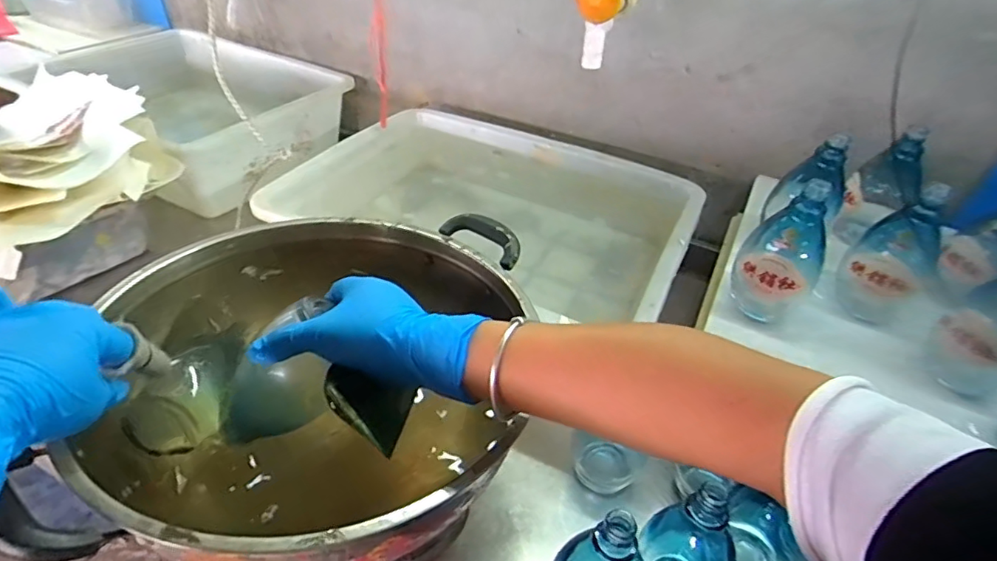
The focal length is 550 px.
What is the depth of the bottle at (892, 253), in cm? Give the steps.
Opposite edges: (836, 301), (950, 190)
Physical span ≈ 15.6 cm
Apparent span = sqrt((950 - 836)^2 + (301 - 190)^2) = 159 px
Distance from the camera = focal length * physical span / apparent span = 550 * 15.6 / 159 = 54.0 cm
